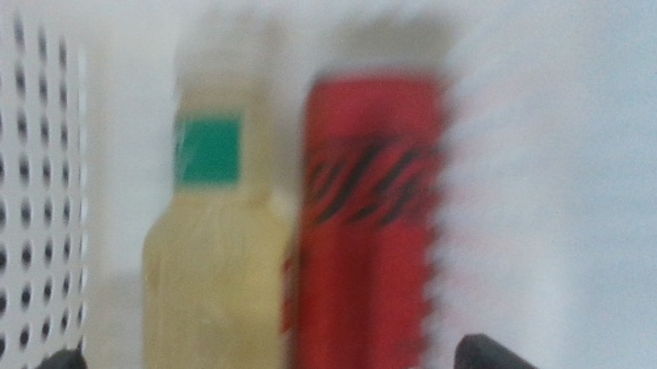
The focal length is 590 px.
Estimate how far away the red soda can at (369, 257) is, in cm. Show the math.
True size ≈ 5.0 cm
Endpoints: (300, 253), (431, 262)
Apparent size = √((431 - 300)² + (262 - 253)²) = 131 px
Distance from the camera = focal length · true size / apparent size = 590 · 5.0 / 131 = 22.5 cm
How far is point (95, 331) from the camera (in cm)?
28.0
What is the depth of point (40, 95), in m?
0.22
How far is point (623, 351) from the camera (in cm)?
27.2
